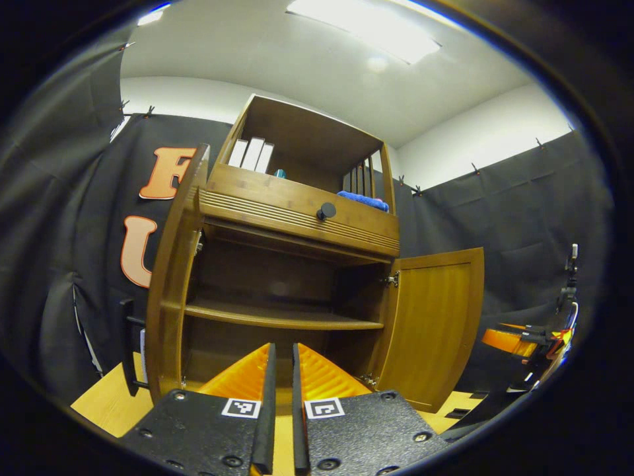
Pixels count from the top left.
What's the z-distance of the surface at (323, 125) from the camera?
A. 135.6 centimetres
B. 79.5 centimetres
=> B
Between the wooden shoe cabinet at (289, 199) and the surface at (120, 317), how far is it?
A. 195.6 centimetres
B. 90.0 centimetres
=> B
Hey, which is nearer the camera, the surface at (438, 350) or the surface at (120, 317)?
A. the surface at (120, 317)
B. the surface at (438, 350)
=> B
